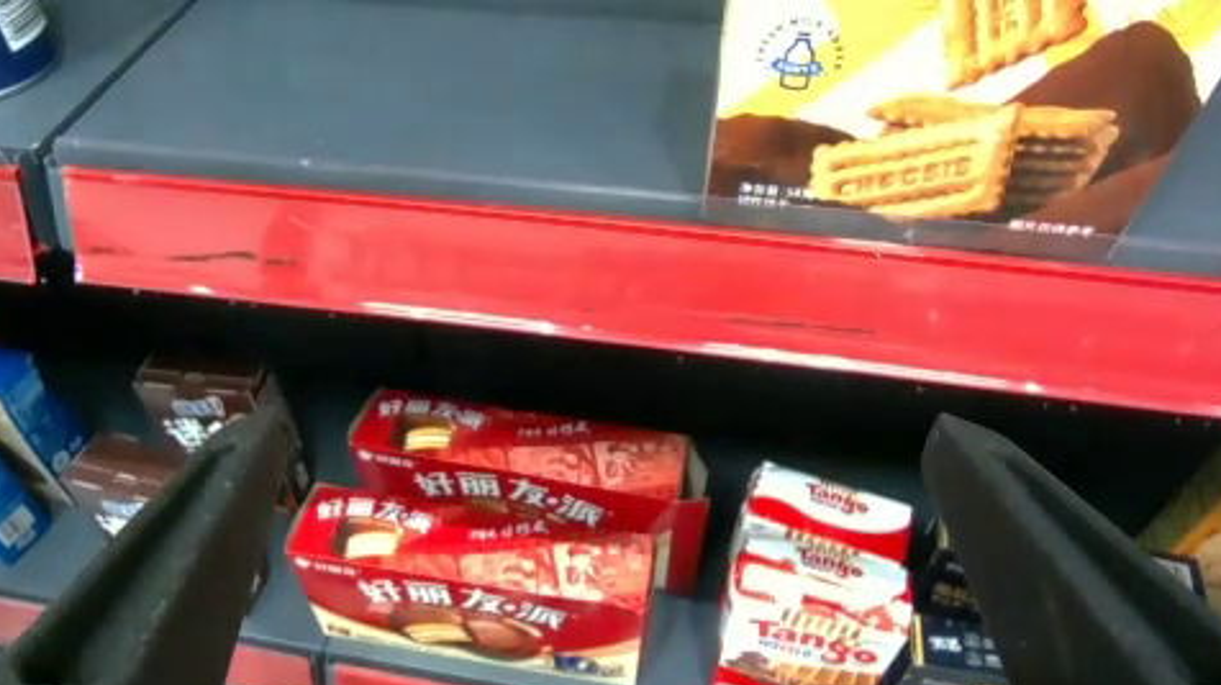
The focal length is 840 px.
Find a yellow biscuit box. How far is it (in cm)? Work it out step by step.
Pixel: (968, 111)
Edges: (716, 119), (1194, 119)
Size in pixels = 1194 - 716 = 478 px
Real size ≈ 11.7 cm
Distance from the camera = focal length · real size / size in pixels = 840 · 11.7 / 478 = 20.6 cm
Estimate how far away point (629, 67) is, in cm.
31.8
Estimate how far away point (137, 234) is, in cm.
29.9
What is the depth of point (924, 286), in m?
0.25
